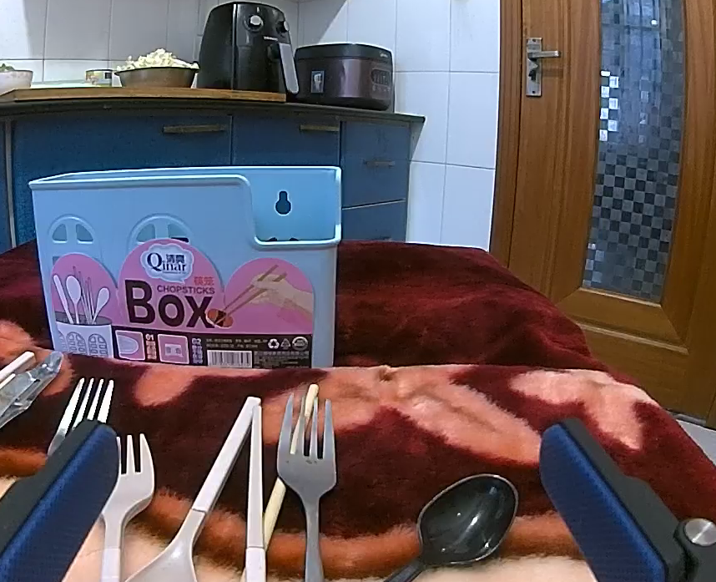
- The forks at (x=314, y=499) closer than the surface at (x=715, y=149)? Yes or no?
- yes
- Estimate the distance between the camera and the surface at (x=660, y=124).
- The estimated depth of the surface at (x=660, y=124) from the camera is 118.6 centimetres.
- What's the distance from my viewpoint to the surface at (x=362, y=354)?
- The z-distance from the camera to the surface at (x=362, y=354) is 34.4 centimetres.
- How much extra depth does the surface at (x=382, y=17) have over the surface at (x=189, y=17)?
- The depth gap between the surface at (x=189, y=17) and the farther surface at (x=382, y=17) is 20.3 centimetres.
